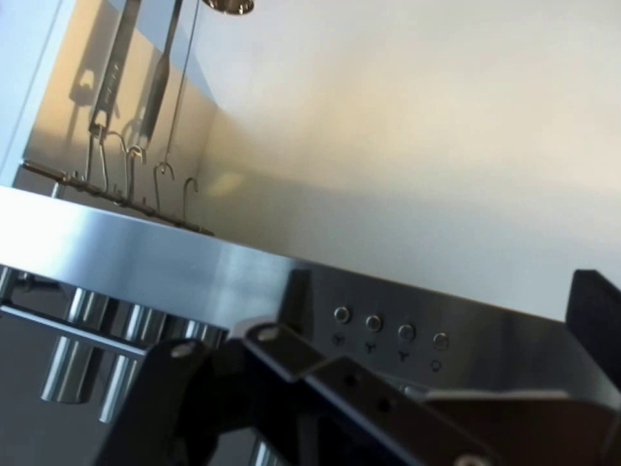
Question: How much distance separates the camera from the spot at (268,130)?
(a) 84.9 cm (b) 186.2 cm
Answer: a

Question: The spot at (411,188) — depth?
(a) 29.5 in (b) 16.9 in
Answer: a

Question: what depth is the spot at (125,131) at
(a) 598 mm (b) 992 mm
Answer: a

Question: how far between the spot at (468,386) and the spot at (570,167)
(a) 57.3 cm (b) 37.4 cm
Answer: a

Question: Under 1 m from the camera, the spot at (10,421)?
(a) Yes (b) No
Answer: a

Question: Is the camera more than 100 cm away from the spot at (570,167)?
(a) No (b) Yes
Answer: a

